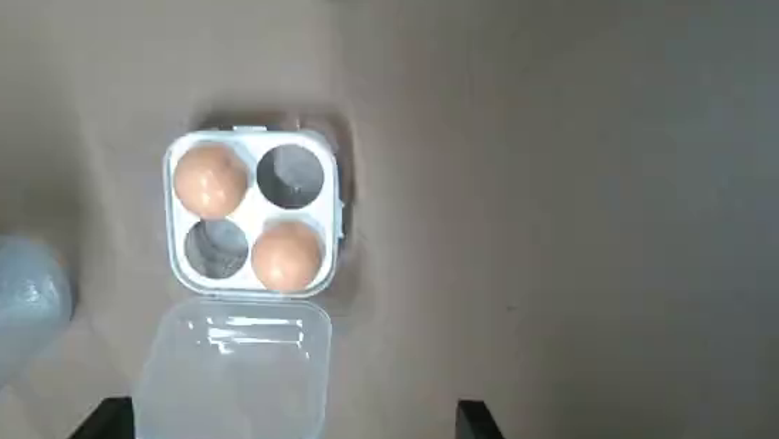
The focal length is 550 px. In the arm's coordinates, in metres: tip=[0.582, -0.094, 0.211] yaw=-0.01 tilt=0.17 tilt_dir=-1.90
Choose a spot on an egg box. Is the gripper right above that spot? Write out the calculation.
Egg box: pixel (291, 165)
Spot straight below the gripper: (334, 228)
Error right in the image ≈ -0.027 m
Error up in the image ≈ 0.036 m
Image right, in the arm's axes = (cos(yaw), sin(yaw)) = (cos(-0.01), sin(-0.01)) = (1.000, -0.010)
Image up, in the arm's axes = (-sin(yaw), cos(yaw)) = (0.010, 1.000)
Move = error right * image right + error up * image up = -0.027 * (1.000, -0.010) + 0.036 * (0.010, 1.000) = (-0.027, 0.036) m
Target = tip + move = (0.582, -0.094) + (-0.027, 0.036) = (0.555, -0.058) m
Length of the move = sqrt((-0.027)^2 + 0.036^2) = 0.045 m
Lined up (within 0.02 m)? 0.045 >= 0.02, so no
